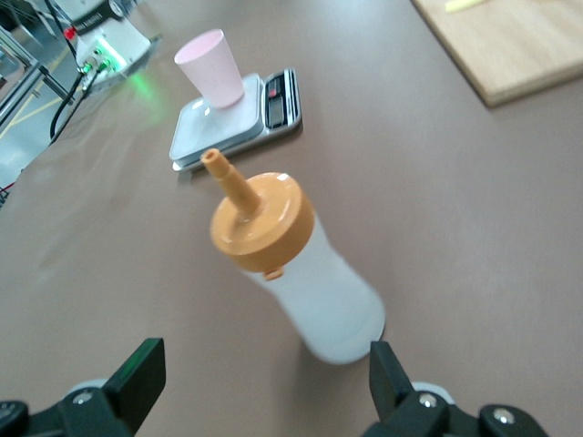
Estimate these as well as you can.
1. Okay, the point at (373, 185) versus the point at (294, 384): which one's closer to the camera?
The point at (294, 384).
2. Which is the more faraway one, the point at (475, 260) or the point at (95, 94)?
The point at (95, 94).
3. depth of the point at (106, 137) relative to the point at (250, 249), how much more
57.7 centimeters.
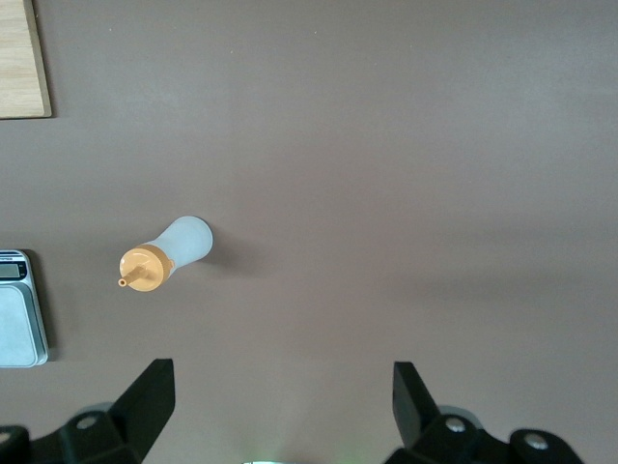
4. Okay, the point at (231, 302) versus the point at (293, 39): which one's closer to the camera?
The point at (293, 39).
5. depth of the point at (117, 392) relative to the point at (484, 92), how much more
14.9 centimeters.
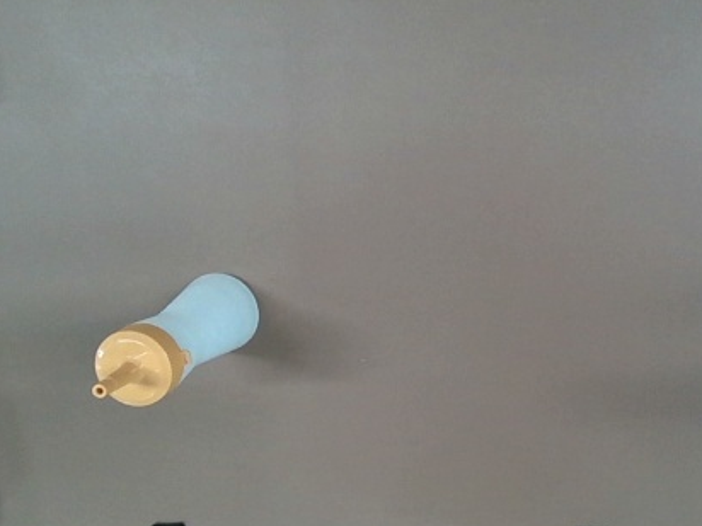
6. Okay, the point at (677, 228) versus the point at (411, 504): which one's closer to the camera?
The point at (677, 228).
